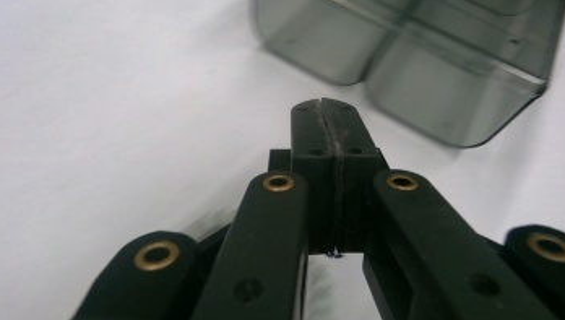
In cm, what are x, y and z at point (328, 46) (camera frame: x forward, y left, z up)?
(19.3, -2.6, 6.3)

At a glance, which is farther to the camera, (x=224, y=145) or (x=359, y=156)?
(x=224, y=145)

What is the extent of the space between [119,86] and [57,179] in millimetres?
54

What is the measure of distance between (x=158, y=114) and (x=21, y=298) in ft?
0.29

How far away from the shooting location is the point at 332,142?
9.1cm

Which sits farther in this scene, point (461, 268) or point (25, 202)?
point (25, 202)

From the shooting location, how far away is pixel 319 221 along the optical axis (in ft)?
0.28

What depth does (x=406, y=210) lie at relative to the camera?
67 mm

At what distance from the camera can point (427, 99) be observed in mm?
182

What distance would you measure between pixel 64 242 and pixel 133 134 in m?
0.05

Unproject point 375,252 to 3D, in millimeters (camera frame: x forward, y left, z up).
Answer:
(81, -22, -21)

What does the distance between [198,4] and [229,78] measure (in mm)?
63

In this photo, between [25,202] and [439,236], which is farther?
[25,202]

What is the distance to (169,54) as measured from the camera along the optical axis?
19.4cm

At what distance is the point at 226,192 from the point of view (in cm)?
15.8

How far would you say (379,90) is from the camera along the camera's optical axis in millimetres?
193

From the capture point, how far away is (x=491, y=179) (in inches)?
7.09
